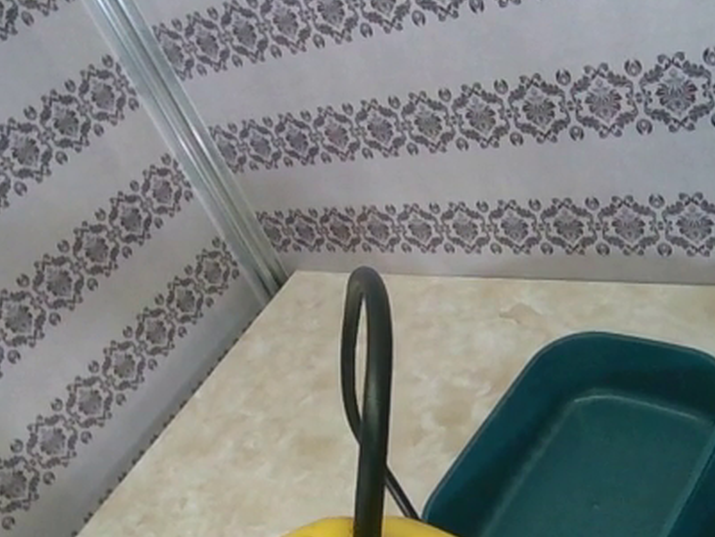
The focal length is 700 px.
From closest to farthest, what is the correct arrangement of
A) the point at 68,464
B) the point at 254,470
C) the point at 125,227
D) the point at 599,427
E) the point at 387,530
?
1. the point at 387,530
2. the point at 599,427
3. the point at 254,470
4. the point at 68,464
5. the point at 125,227

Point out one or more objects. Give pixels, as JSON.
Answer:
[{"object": "black cable", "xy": [366, 373]}]

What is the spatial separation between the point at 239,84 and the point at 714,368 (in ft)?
1.894

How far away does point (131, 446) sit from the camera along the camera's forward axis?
0.855 m

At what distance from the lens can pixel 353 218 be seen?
870 mm

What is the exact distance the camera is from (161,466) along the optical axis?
2.549 feet

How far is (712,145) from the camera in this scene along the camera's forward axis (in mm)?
590

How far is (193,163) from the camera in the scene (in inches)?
35.96

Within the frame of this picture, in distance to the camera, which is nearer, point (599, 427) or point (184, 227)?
point (599, 427)

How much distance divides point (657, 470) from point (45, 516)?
637mm

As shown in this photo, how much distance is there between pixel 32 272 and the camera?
75.4 cm

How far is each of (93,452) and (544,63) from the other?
25.55 inches

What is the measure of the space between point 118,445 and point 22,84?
1.396 ft

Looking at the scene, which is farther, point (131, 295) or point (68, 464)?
point (131, 295)

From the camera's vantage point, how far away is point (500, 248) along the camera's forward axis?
78.3cm

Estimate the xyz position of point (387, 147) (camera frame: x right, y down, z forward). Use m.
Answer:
(0.033, -0.132, 0.771)

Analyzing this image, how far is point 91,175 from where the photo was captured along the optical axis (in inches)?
31.80

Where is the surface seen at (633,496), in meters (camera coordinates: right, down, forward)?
(0.210, 0.174, 0.526)
